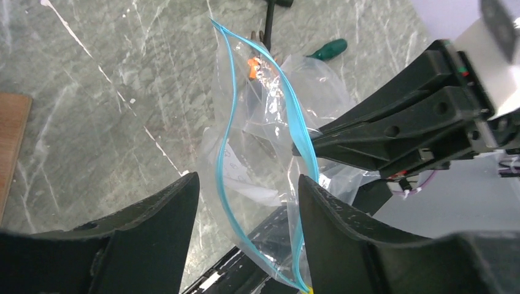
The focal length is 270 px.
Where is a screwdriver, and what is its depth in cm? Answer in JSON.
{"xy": [335, 47], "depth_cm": 45.6}
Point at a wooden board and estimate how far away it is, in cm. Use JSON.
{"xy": [15, 103], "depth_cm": 30.8}
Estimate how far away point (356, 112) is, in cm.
20.3
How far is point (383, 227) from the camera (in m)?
0.079
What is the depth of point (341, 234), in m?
0.071
